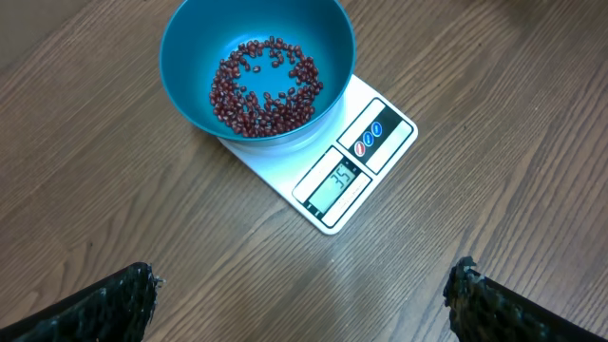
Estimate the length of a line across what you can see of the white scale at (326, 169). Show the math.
Actual span ≈ 15.0 cm
Edges: (275, 189), (367, 85)
Apparent span = √((367 − 275)² + (189 − 85)²) = 139 px
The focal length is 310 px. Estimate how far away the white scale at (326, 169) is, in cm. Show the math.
Depth = focal length × actual span / apparent span = 310 × 15.0 / 139 = 33.5 cm
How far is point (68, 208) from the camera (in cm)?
33.5
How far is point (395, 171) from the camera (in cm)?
33.4
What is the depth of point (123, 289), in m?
0.08
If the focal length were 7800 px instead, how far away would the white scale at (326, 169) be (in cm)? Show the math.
Depth = focal length × actual span / apparent span = 7800 × 15.0 / 139 = 841.7 cm
